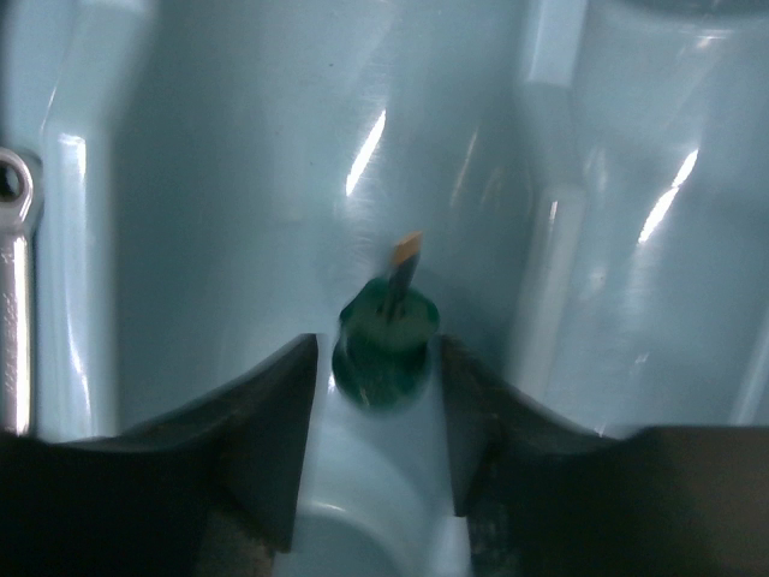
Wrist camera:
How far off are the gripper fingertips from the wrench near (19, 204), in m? 0.133 meters
